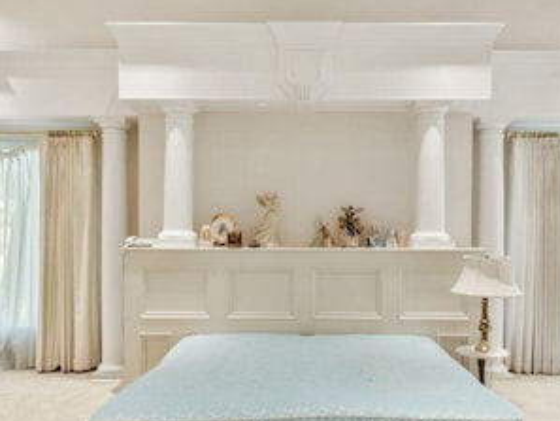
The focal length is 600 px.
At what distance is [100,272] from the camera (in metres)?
5.01

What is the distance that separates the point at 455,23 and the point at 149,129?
244cm

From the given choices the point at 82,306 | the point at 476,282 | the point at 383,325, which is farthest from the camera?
the point at 82,306

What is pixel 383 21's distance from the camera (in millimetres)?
4814

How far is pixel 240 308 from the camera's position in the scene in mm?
4311

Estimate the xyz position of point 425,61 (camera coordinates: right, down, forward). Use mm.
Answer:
(1051, -1066, 4329)

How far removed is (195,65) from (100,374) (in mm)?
2552

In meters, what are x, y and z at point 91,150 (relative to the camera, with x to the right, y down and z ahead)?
(-1.59, -0.50, 5.13)

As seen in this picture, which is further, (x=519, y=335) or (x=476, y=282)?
(x=519, y=335)

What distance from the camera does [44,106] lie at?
189 inches

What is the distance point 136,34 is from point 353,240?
2.18 m

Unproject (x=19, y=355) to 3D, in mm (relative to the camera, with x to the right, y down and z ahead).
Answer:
(-2220, 1250, 5119)

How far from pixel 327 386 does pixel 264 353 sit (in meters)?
0.77

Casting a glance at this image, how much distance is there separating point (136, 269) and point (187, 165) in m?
0.87

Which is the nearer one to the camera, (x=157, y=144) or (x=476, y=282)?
(x=476, y=282)

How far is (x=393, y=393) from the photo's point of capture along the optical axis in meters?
2.58

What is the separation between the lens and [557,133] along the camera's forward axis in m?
5.05

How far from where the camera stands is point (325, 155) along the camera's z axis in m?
4.80

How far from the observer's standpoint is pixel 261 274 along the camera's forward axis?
14.2ft

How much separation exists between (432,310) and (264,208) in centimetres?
151

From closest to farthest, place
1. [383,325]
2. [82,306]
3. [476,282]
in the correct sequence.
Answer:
1. [476,282]
2. [383,325]
3. [82,306]

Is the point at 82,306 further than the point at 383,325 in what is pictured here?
Yes

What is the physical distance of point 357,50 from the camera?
14.3 ft
